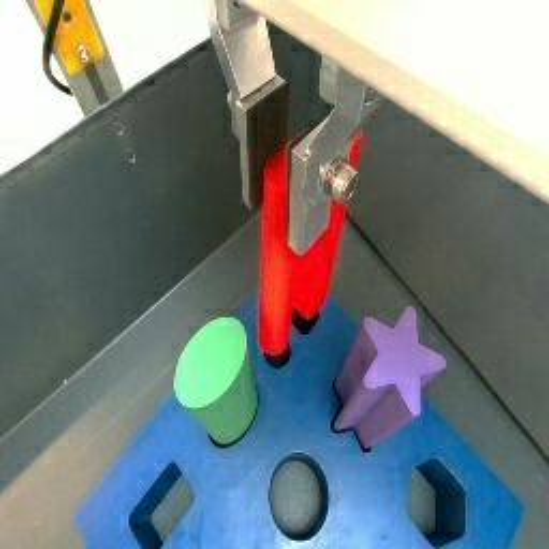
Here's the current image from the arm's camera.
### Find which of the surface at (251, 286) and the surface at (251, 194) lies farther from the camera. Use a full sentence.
Measured from the camera, the farther of the surface at (251, 286) and the surface at (251, 194) is the surface at (251, 286).

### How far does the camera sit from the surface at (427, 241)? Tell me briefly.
The surface at (427, 241) sits 0.325 m from the camera.

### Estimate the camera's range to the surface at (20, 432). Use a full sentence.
From the lens, the surface at (20, 432) is about 0.305 m away.

